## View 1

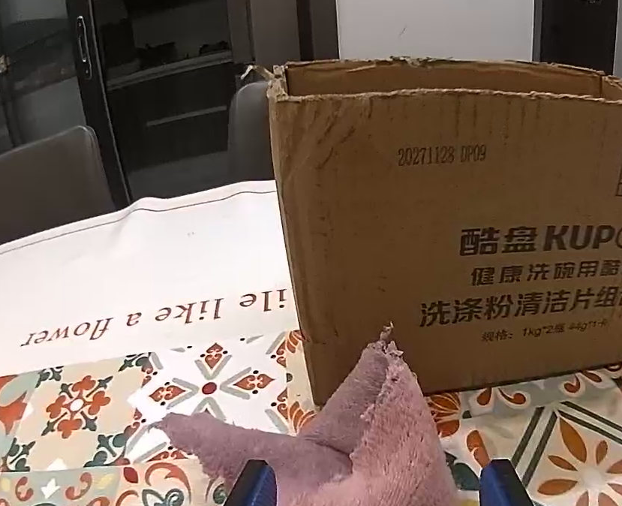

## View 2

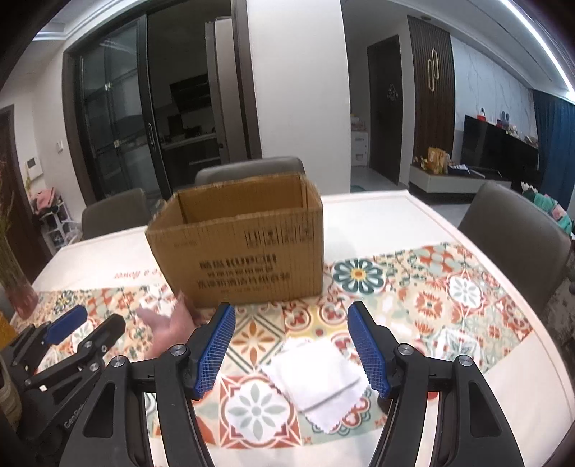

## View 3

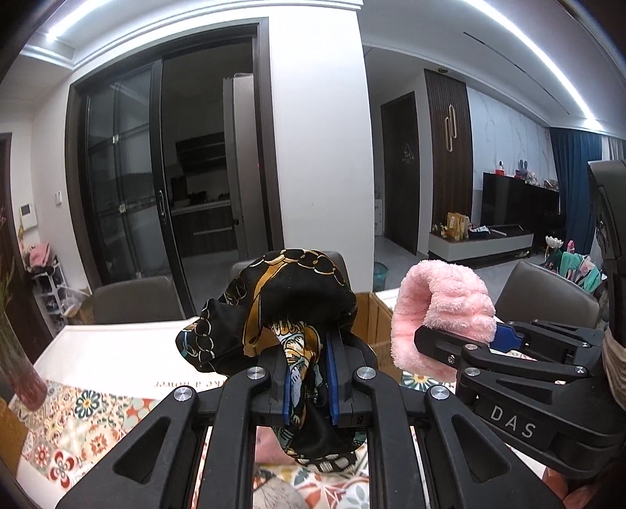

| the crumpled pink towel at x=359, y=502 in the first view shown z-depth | 13.0 cm |
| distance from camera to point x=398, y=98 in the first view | 15.1 cm |
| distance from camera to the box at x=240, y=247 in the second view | 26.6 cm |
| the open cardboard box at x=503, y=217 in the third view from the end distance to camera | 17.1 cm |
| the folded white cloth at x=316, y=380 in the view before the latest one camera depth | 21.9 cm |
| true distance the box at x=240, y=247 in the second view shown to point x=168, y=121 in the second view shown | 377.1 cm |
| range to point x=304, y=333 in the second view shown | 28.6 cm |
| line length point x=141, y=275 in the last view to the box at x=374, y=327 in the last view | 171.6 cm |
